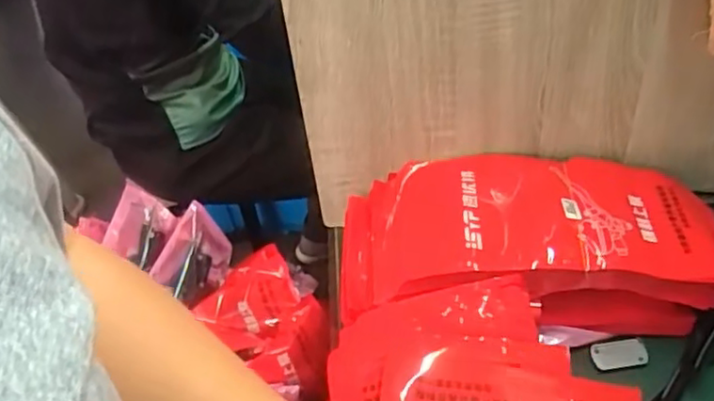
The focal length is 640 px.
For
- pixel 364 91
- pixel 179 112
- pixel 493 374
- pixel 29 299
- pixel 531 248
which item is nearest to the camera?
pixel 29 299

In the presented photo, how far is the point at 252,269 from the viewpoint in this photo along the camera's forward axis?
960 mm

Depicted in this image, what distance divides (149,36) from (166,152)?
22.8cm

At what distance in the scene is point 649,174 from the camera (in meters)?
0.667

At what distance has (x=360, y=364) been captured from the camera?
572mm

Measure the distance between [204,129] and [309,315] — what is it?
371mm

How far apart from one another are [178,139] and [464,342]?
2.230 ft

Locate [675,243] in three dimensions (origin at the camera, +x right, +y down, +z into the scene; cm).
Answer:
(30.6, 4.1, 60.1)

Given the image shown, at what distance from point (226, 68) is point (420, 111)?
0.565 m

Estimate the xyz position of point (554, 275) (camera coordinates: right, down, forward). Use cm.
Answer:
(18.0, 6.8, 57.4)

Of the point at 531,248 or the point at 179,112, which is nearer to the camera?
the point at 531,248

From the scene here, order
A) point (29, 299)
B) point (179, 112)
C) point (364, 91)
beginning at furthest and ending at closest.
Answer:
point (179, 112) → point (364, 91) → point (29, 299)

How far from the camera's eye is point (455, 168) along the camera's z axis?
2.254 feet

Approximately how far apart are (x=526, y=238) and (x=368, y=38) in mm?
241

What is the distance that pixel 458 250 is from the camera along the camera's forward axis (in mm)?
603

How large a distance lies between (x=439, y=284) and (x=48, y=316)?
17.75 inches

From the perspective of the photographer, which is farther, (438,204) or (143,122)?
(143,122)

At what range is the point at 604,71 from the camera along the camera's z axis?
2.047 ft

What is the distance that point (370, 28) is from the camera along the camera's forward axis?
0.604 meters

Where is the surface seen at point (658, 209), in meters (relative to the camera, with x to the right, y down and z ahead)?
(0.307, 0.009, 0.637)

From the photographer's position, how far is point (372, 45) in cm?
61.5

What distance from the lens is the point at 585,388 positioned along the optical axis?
0.535 meters

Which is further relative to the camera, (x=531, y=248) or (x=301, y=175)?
(x=301, y=175)
